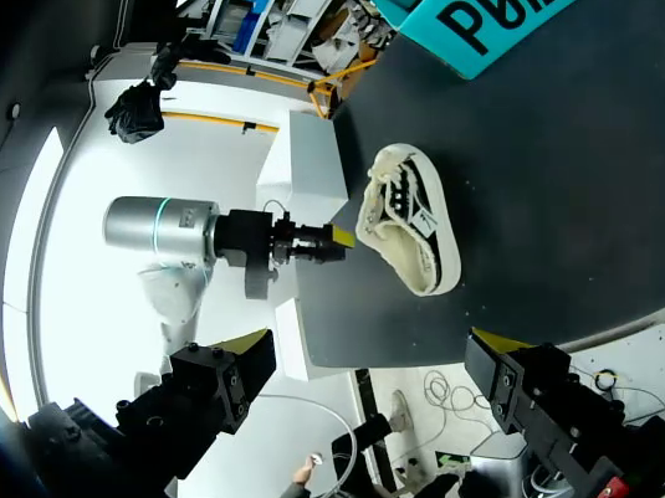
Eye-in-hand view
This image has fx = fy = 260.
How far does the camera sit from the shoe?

I'd say 33.6cm.

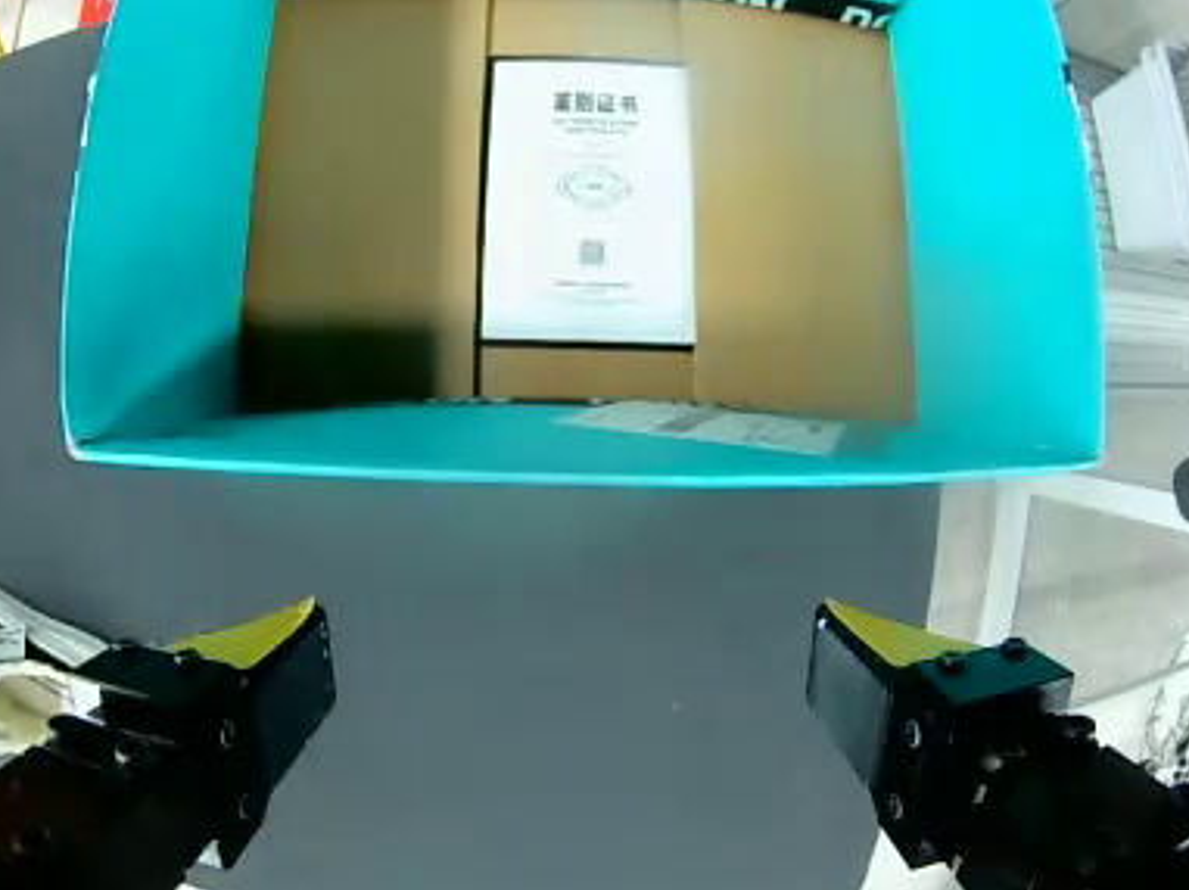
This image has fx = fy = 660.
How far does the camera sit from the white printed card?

I'd say 34.8cm.

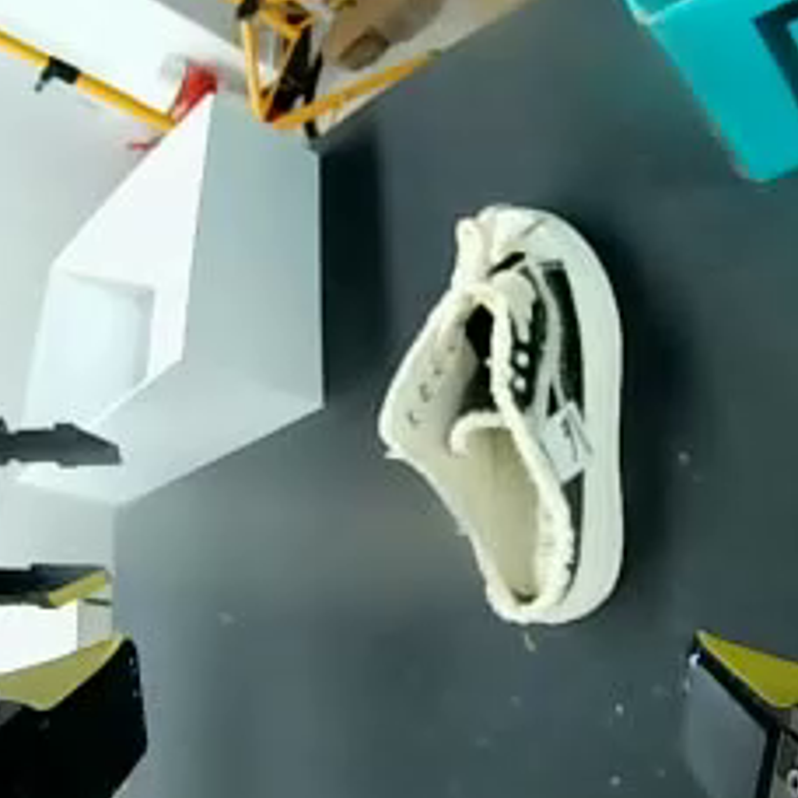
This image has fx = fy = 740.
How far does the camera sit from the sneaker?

I'd say 37.9cm.

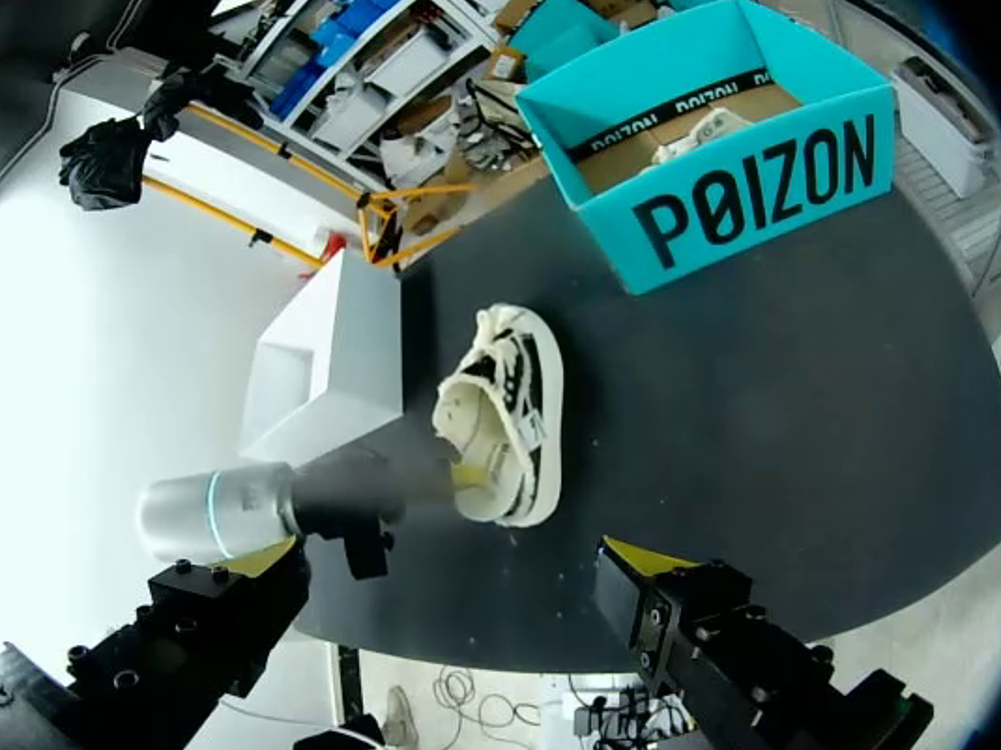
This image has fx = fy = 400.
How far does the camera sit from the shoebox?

I'd say 22.4cm.

